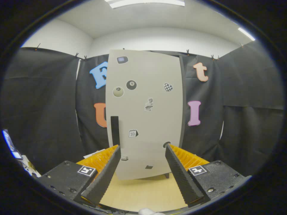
- For this image, determine the depth of the shoe cabinet door at [145, 98].
- ~39.1 cm
- Not the pixel distance, the real one: how far is the shoe cabinet door at [145, 98] from pixel [154, 54]?
- ~25.4 cm
- Pick the farther one: pixel [205, 135] or pixel [141, 58].
- Pixel [205, 135]
- How far is it from pixel [137, 118] over to pixel [182, 62]?
- ~41.1 cm
- Check whether pixel [154, 54] lies at a greater depth than pixel [168, 53]. (Y/N)
- N
